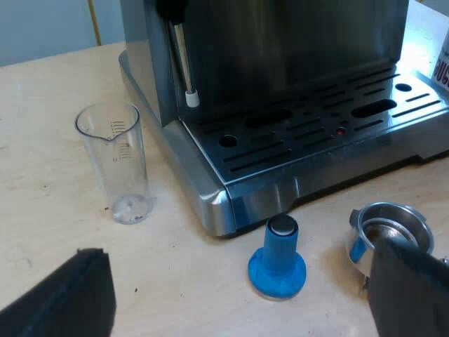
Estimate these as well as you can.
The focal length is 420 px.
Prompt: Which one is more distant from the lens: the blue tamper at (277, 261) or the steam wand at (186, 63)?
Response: the steam wand

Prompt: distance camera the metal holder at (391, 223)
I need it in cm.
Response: 35.7 cm

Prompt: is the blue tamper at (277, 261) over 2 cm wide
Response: yes

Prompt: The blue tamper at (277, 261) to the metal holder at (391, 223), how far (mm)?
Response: 102 mm

